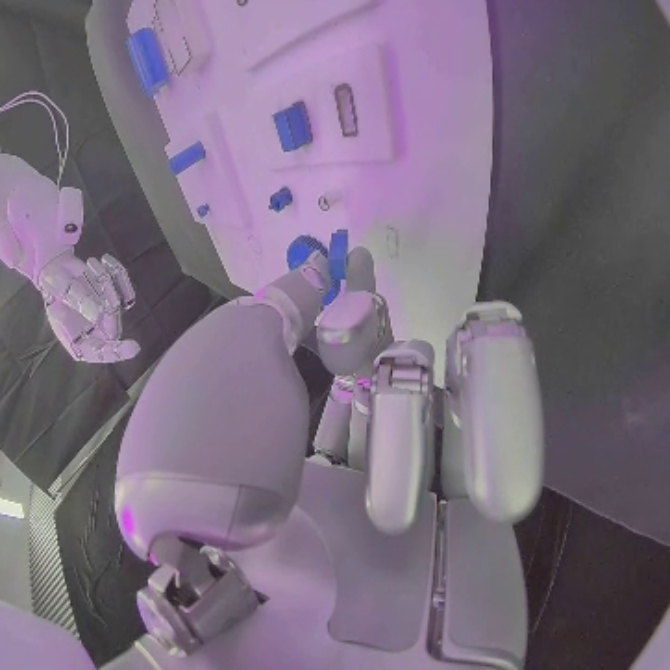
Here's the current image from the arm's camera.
- What's the distance to the surface at (509, 169) from the camera position? Answer in a sentence.
- The camera is separated from the surface at (509, 169) by 10 cm.
- With the surface at (508, 182) as zero, what's the depth of the surface at (419, 311)? Answer in a sentence.
- The depth offset of the surface at (419, 311) relative to the surface at (508, 182) is 9 cm.
- Camera distance of the surface at (106, 139)? Answer in a sentence.
- The distance from the camera to the surface at (106, 139) is 60 cm.
- How far does the surface at (113, 426) lie from the point of view of this shot? Answer in a sentence.
- In this image, the depth of the surface at (113, 426) is roughly 98 cm.
- Give the depth of the surface at (350, 154) relative to the camera. Tell me briefly.
- The surface at (350, 154) is at a depth of 14 cm.
- Give me the range from the camera to the surface at (269, 134). Answer in a sentence.
- Looking through the camera, the surface at (269, 134) is about 17 cm away.
